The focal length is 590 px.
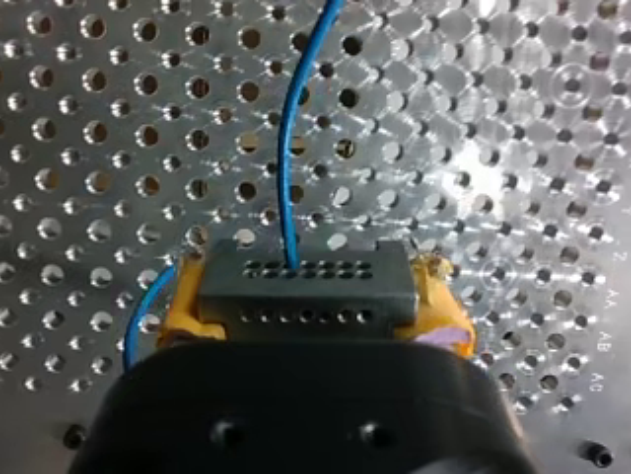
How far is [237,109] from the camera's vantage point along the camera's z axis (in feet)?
0.787

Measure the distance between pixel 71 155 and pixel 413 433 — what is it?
0.691ft

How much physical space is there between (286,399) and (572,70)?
224mm

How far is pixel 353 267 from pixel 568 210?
17.7cm

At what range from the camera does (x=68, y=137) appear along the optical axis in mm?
240

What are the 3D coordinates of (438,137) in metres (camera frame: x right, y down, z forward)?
(0.051, -0.041, 0.246)

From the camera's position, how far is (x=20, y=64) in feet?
0.768

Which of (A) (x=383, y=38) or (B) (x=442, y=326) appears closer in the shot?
(B) (x=442, y=326)

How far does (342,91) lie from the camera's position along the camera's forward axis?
0.795 ft

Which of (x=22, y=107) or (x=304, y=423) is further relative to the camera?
(x=22, y=107)

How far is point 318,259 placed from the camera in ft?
0.420

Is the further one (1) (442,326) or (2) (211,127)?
(2) (211,127)

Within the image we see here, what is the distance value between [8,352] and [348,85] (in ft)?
0.609

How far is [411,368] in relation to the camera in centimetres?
8.5

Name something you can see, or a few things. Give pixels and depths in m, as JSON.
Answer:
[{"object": "connector", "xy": [304, 283], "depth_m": 0.121}]

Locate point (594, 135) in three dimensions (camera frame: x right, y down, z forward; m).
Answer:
(0.120, -0.044, 0.259)

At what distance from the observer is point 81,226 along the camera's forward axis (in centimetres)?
24.8

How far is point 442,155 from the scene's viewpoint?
0.814ft
